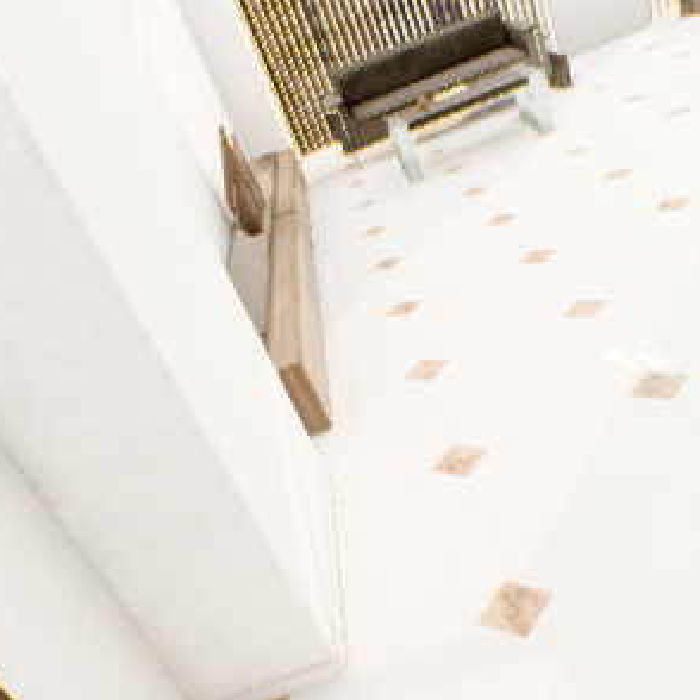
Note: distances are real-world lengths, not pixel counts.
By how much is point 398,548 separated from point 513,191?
10.7 ft

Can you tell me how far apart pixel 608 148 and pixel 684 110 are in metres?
0.65

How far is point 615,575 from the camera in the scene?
6.45 ft

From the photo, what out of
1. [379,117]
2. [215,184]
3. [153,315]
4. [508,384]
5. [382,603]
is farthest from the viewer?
[379,117]

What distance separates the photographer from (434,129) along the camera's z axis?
754cm

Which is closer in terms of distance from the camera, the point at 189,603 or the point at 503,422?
the point at 189,603

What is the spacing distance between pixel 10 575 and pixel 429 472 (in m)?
1.50

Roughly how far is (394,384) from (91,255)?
6.51ft

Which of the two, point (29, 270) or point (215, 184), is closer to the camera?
point (29, 270)

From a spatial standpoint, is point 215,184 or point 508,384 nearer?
point 508,384

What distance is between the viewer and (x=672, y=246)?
11.5 ft

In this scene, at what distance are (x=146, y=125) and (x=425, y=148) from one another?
16.4ft

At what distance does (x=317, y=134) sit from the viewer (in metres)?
63.8

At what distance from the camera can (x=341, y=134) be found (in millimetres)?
7010

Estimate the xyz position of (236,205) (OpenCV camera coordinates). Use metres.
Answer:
(-0.68, -0.88, 4.89)

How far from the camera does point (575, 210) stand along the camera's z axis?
4346mm

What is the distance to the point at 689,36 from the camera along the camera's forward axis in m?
7.02

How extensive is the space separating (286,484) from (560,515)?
32.7 inches

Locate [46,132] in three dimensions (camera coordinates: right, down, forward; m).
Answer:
(-0.56, -0.40, 1.51)

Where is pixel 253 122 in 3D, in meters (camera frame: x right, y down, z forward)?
(-0.91, -2.21, 7.73)

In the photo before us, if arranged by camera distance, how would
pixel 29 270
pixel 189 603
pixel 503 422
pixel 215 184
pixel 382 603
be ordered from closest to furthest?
pixel 29 270 → pixel 189 603 → pixel 382 603 → pixel 503 422 → pixel 215 184

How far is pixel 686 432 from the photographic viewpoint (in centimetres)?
235

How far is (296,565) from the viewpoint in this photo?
2004mm
